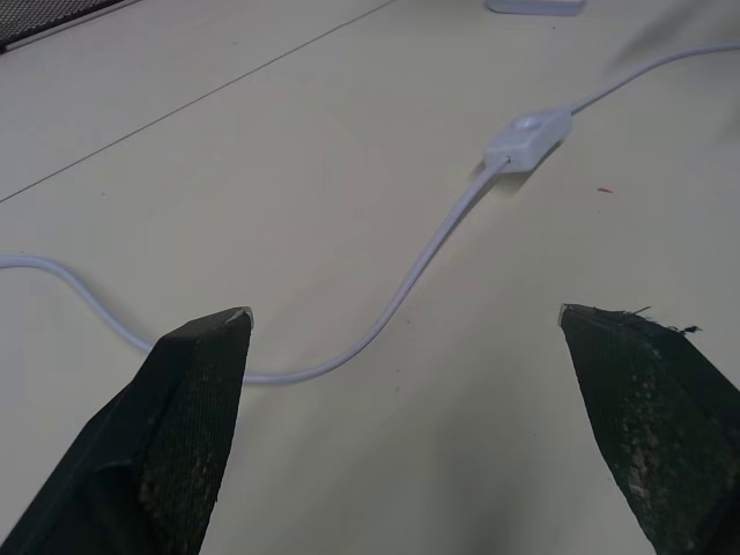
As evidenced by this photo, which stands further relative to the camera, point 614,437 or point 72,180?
point 72,180

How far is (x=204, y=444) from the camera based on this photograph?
0.073 metres

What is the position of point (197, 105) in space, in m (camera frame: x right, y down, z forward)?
(-0.124, -0.125, 0.327)

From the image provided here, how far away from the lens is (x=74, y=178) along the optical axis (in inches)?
11.32

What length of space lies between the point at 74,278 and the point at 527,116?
9.73 inches

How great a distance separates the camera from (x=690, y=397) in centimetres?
6.2

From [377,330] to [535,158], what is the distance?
0.117 m

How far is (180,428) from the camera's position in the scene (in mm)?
65

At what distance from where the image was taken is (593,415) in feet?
0.289

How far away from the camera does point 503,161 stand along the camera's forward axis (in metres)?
0.222

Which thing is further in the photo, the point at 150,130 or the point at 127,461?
the point at 150,130

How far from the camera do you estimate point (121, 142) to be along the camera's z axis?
1.010 feet

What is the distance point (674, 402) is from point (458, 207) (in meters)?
0.169

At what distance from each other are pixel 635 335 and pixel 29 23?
600mm

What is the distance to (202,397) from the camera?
0.073m

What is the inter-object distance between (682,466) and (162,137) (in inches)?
12.93

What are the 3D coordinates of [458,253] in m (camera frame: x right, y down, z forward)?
(0.042, -0.012, 0.217)

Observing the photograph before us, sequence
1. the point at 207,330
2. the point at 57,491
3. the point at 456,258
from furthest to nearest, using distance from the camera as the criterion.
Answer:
1. the point at 456,258
2. the point at 207,330
3. the point at 57,491

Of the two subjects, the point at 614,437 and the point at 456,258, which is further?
the point at 456,258

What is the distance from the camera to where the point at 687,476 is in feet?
0.208

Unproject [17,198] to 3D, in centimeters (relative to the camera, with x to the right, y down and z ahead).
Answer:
(-21.5, -4.9, 27.6)

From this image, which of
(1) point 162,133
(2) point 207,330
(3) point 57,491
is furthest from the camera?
(1) point 162,133
